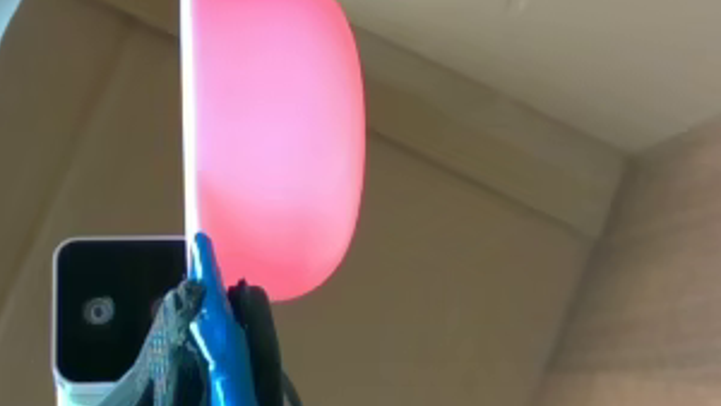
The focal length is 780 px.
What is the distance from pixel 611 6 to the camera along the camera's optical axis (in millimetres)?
748

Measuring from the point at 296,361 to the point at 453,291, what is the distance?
195 mm

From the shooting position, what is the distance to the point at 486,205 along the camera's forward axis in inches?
37.07

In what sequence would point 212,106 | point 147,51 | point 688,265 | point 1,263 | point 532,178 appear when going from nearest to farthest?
point 212,106 → point 688,265 → point 1,263 → point 147,51 → point 532,178

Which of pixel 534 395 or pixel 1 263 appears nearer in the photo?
pixel 1 263

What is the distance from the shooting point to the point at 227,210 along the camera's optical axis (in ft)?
0.462

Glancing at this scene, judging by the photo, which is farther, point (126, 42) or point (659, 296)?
point (126, 42)

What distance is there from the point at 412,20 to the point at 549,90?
171 millimetres

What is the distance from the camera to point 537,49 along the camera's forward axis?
0.852 meters

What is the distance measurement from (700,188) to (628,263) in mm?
104

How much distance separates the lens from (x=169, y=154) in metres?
0.885

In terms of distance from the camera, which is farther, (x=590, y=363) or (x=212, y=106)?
(x=590, y=363)

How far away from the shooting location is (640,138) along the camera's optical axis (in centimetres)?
94.2

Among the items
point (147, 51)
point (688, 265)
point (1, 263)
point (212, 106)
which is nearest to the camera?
point (212, 106)

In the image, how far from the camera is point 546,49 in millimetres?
847

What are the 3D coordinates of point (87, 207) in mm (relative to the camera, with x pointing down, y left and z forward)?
(5, 315, 864)

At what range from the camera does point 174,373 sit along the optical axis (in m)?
0.108

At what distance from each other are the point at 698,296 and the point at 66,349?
65.8 cm

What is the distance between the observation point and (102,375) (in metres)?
0.194

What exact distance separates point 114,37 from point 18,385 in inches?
16.57

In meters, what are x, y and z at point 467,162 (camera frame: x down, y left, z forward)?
(-0.046, -0.118, 0.945)

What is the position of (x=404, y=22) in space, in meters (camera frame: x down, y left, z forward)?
(-0.198, -0.044, 0.899)

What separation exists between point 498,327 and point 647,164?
243mm
